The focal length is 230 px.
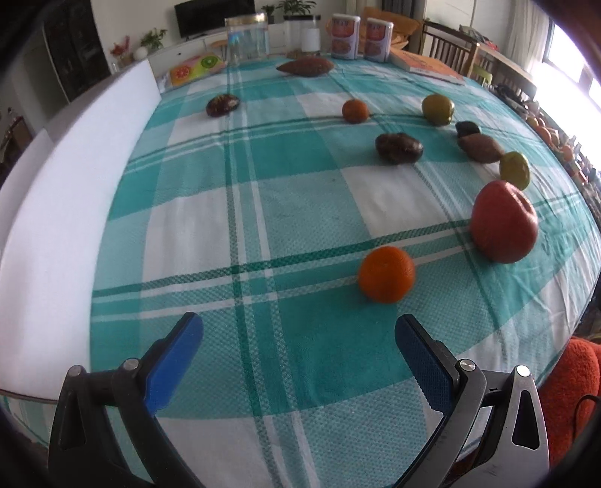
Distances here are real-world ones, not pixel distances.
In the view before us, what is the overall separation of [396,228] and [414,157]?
0.270 ft

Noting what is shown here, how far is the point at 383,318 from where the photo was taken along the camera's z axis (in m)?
0.13

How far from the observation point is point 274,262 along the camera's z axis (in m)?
0.16

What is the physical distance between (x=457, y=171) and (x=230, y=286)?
10.03 inches

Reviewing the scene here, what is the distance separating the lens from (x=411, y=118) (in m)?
0.26

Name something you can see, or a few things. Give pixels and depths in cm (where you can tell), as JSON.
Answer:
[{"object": "teal checked tablecloth", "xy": [301, 210], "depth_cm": 17.7}, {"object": "long white box", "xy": [71, 210]}]

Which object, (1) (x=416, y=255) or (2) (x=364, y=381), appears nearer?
(2) (x=364, y=381)

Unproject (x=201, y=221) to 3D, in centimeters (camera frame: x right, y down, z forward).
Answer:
(-7.6, -2.2, 17.4)

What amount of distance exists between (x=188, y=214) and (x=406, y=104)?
0.34m

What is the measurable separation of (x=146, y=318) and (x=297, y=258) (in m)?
0.12

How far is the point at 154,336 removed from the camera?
5.10 inches

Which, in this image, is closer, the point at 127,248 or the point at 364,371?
the point at 364,371

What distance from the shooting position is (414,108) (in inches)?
10.78

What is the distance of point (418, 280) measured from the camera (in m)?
0.14

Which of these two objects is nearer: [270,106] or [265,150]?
[265,150]

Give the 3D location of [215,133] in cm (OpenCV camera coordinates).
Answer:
(-9.6, -13.4, 23.6)

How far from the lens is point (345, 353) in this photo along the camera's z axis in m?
0.13

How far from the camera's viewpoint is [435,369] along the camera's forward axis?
0.07m
